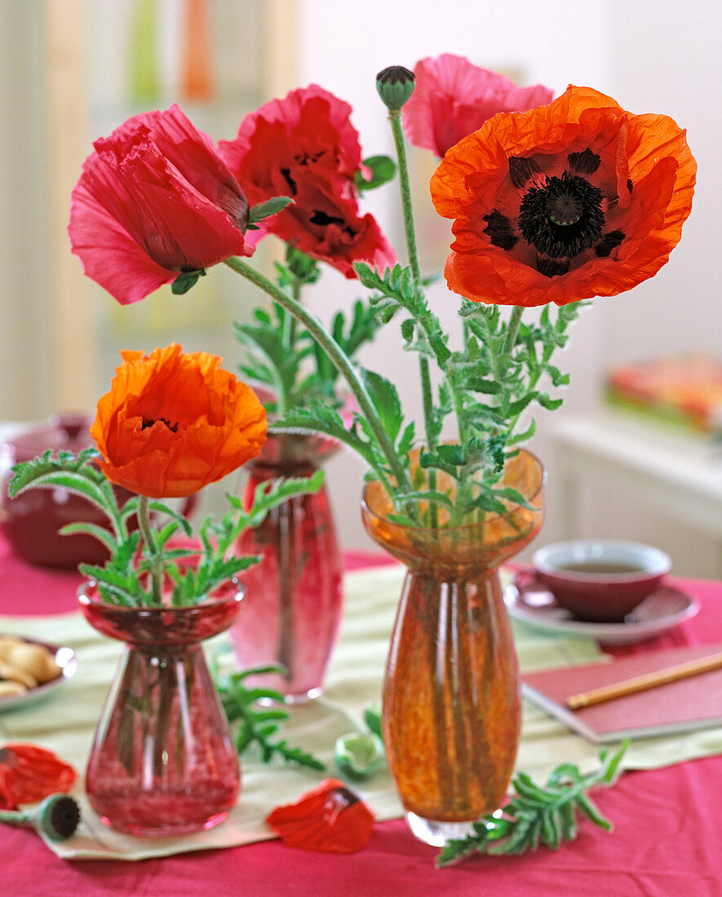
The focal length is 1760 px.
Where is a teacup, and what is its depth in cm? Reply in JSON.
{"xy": [600, 575], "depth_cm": 140.7}
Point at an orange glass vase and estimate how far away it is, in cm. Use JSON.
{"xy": [454, 658], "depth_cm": 101.8}
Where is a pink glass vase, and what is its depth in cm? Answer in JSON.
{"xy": [291, 576], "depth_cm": 122.2}
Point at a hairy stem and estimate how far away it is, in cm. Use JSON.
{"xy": [417, 281], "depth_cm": 97.1}
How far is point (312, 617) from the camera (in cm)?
123.5
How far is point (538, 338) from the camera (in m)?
0.97
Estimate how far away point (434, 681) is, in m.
1.02
